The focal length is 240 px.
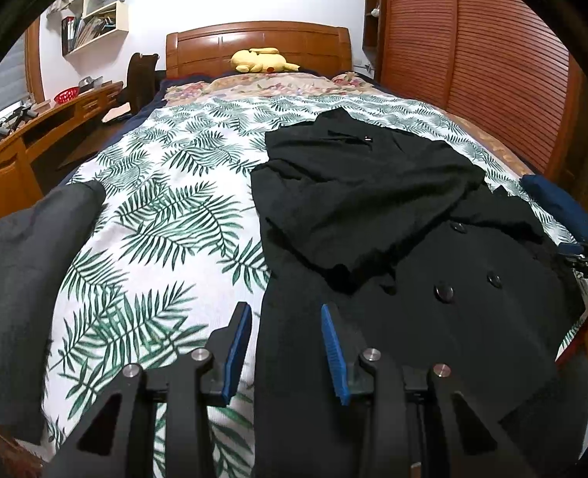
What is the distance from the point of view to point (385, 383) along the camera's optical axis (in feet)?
0.196

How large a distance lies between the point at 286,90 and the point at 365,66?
117.8 cm

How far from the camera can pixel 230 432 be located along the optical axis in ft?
0.316

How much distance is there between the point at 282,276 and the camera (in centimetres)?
18.5

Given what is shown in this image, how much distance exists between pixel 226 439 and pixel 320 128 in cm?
53.1

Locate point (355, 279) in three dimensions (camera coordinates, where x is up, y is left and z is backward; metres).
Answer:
(-0.032, -0.048, -0.181)

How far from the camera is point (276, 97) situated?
33.75 inches

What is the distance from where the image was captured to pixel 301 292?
0.564ft

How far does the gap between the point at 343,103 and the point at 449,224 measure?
2.249 feet

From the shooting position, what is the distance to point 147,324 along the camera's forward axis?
0.512 ft

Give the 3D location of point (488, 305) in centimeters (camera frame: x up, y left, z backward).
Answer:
(-6.2, -19.0, -16.7)

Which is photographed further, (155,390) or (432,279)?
(432,279)

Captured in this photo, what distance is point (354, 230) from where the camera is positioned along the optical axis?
0.215 m

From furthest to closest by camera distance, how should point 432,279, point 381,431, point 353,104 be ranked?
point 353,104 > point 432,279 > point 381,431

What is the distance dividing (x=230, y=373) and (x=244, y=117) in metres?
0.668

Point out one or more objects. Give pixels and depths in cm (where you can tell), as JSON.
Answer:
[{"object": "black coat", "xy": [407, 238], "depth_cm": 21.2}, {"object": "grey garment", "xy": [23, 285]}, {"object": "wooden headboard", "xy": [257, 42]}]

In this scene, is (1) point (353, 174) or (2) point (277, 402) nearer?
(2) point (277, 402)

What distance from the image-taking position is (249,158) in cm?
39.8
